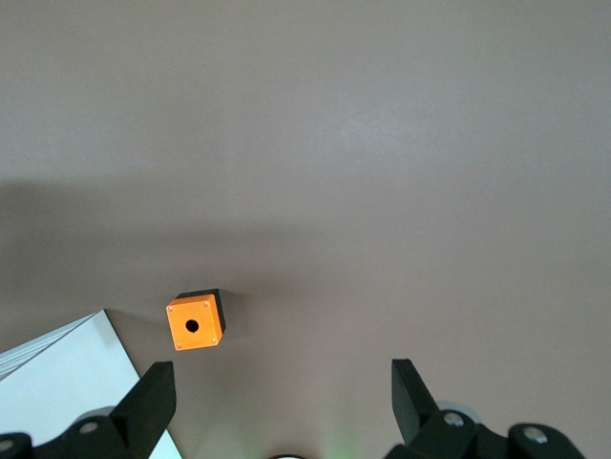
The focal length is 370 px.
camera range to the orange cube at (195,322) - 60.6 cm
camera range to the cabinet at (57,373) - 50.0 cm
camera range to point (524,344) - 66.2 cm
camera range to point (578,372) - 67.0 cm
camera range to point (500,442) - 10.1 cm
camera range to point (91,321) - 61.1 cm
